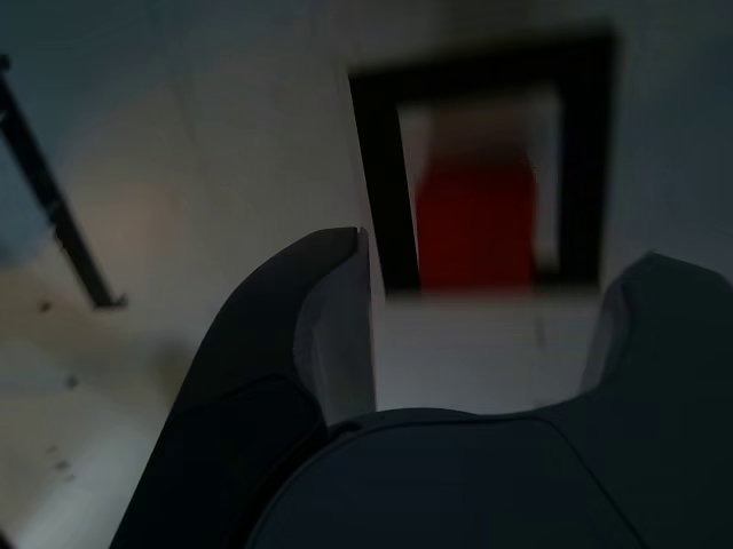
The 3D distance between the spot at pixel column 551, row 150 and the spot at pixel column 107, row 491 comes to 44.1 cm.
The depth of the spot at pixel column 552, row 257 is 19.4 cm.
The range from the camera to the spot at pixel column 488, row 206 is 15.4 cm.
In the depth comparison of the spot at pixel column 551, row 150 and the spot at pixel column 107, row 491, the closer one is the spot at pixel column 551, row 150.
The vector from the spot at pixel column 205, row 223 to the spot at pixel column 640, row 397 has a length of 21.0 cm.
